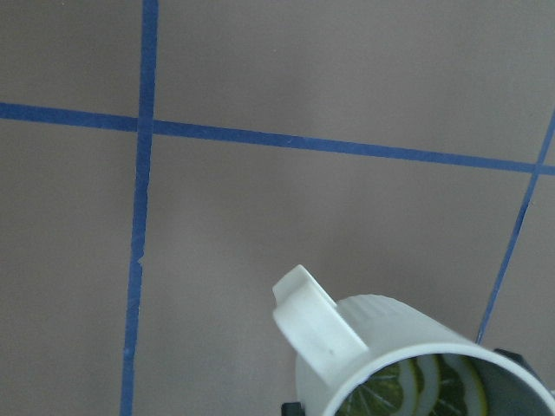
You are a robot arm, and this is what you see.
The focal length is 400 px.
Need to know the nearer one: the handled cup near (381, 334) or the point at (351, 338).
point at (351, 338)
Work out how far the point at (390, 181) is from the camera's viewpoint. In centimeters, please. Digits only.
36.3
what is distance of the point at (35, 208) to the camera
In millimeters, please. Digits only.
272
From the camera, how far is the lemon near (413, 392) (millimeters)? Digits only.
193
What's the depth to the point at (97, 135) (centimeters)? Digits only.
27.1
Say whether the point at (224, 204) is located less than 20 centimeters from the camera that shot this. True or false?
False
